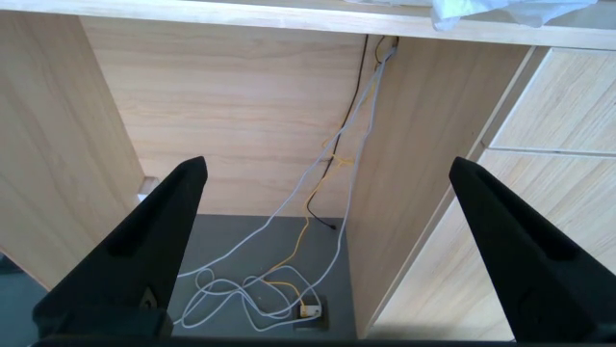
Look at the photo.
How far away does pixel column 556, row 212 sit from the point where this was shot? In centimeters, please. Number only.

47.8

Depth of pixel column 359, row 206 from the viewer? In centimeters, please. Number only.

100.5

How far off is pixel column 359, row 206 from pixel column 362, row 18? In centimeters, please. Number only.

76.7

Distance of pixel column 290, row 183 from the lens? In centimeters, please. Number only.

109.6

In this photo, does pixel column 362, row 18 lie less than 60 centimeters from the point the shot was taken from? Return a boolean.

true

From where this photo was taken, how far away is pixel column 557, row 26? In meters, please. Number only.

0.283

